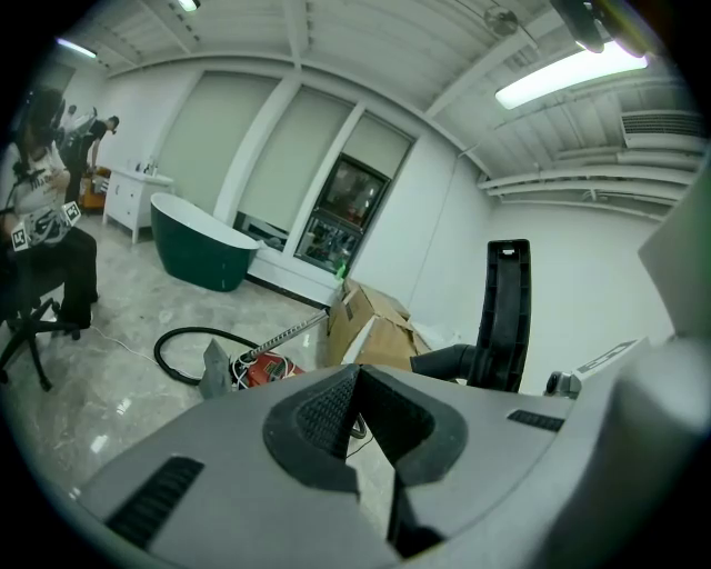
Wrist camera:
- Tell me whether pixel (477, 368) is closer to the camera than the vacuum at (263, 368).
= yes
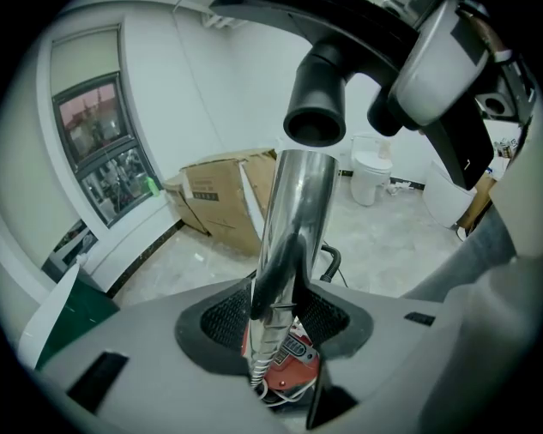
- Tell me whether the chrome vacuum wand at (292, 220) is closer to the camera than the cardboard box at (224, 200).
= yes
